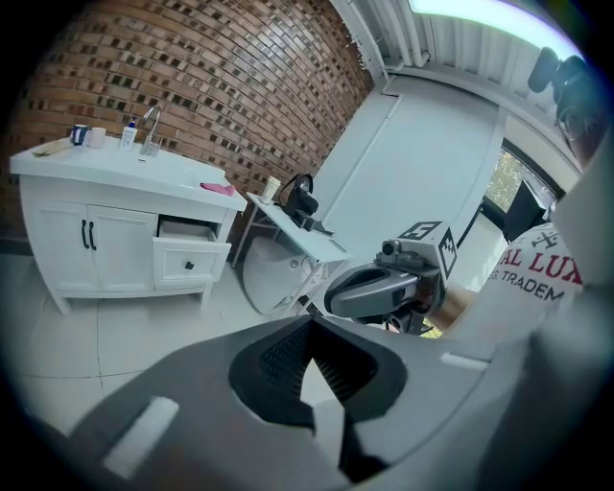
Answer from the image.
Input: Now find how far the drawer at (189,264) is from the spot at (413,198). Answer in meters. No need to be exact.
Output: 1.52 m
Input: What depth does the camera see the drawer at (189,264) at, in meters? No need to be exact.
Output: 0.47 m
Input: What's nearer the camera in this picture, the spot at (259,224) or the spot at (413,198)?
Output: The spot at (413,198)
